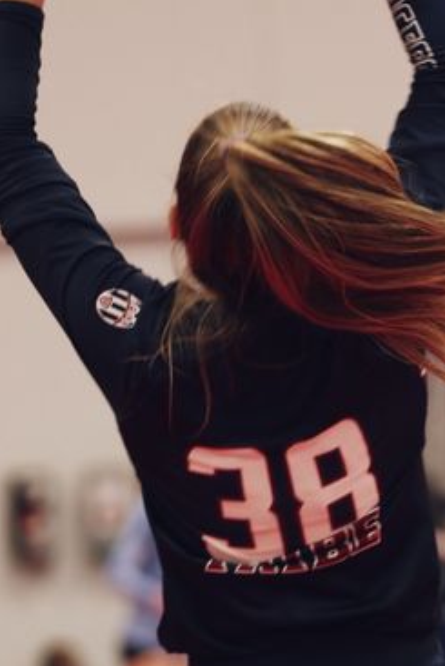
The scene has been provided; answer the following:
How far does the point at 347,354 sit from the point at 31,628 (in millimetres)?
17795

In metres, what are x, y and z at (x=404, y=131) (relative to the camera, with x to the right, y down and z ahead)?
(0.24, -0.26, 4.93)

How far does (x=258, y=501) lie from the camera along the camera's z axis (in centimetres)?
455

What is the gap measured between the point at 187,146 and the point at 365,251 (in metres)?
0.30

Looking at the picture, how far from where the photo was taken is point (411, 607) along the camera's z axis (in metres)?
4.59

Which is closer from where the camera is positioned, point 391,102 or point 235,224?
point 235,224

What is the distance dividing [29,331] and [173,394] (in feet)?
59.1

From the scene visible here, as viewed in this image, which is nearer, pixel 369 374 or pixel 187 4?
pixel 369 374

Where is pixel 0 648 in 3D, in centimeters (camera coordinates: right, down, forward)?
(-130, 185, 2220)

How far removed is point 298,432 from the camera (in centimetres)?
455

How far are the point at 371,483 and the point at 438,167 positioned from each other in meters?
0.50

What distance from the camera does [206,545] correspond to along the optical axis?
4614 millimetres

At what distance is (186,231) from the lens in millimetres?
4632

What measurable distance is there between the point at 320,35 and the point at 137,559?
24.2 ft

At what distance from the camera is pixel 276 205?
442 centimetres

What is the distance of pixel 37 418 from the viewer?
74.0 ft

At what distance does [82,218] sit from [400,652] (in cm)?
68

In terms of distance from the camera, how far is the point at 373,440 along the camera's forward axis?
181 inches

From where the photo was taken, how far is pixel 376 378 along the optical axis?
4605 millimetres

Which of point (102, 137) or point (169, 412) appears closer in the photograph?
point (169, 412)

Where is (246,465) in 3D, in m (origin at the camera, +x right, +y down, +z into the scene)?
(0.03, 0.16, 4.55)
